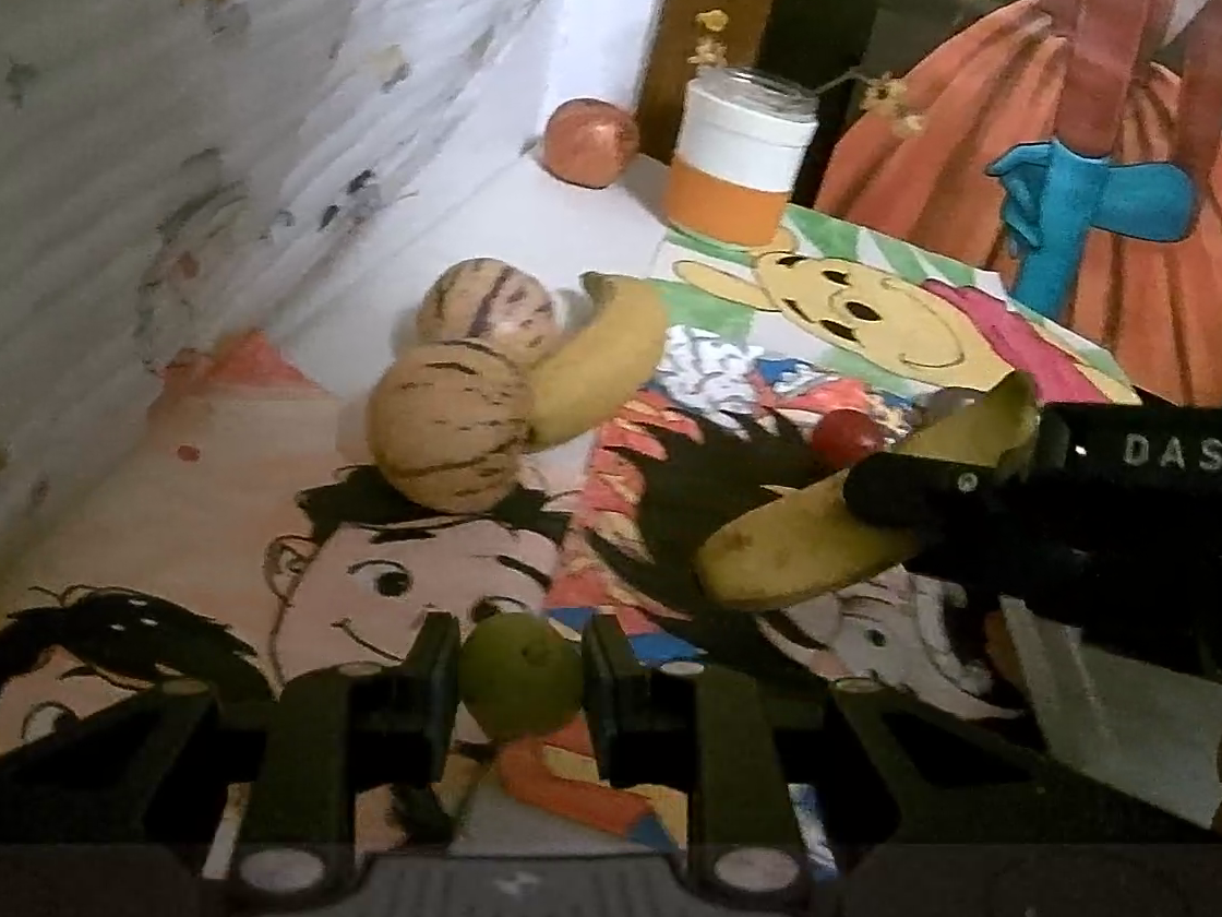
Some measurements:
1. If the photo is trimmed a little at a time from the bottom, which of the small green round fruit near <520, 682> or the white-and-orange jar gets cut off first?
the small green round fruit
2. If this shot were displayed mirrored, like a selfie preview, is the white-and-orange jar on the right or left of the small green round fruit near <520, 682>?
left
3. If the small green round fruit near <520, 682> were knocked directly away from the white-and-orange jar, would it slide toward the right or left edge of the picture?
left
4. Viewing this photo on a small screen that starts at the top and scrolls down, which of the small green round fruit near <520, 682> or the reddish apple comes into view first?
the reddish apple
